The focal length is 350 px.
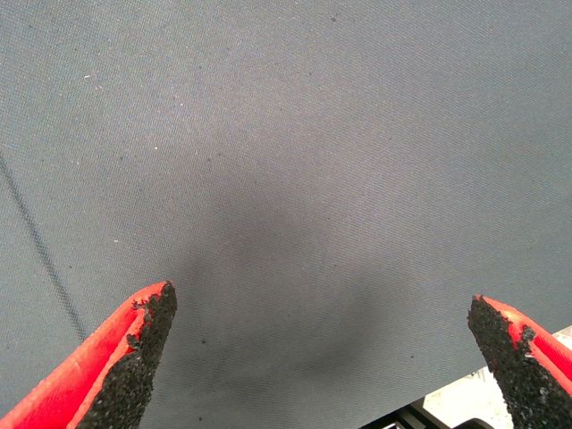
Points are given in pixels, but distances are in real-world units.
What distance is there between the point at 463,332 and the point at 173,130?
0.182 meters

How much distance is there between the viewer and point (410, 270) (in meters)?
0.179

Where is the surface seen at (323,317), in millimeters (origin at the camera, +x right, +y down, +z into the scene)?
(16, 49, 170)

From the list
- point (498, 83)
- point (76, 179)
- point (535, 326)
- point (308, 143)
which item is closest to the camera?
point (535, 326)

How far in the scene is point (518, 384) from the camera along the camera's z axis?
78 millimetres

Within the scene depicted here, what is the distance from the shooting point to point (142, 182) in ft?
0.465

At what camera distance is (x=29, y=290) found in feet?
0.444

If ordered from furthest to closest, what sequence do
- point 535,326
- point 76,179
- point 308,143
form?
point 308,143 > point 76,179 > point 535,326

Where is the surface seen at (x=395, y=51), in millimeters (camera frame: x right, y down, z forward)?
(49, -78, 162)

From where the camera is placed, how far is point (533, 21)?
179mm

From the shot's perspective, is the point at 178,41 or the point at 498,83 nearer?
the point at 178,41

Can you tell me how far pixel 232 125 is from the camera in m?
0.148

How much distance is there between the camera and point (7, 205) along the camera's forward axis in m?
0.130

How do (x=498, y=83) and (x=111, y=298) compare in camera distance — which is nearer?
(x=111, y=298)

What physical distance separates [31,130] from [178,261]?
2.92 inches

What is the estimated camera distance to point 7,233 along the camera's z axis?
13.1 centimetres

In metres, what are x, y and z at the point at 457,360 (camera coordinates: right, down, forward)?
(0.093, 0.080, 0.193)

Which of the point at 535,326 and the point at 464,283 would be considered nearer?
the point at 535,326

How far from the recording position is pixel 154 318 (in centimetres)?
8.5

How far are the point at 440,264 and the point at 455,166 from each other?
5.1 cm

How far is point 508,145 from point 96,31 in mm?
200

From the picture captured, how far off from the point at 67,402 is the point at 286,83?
134mm
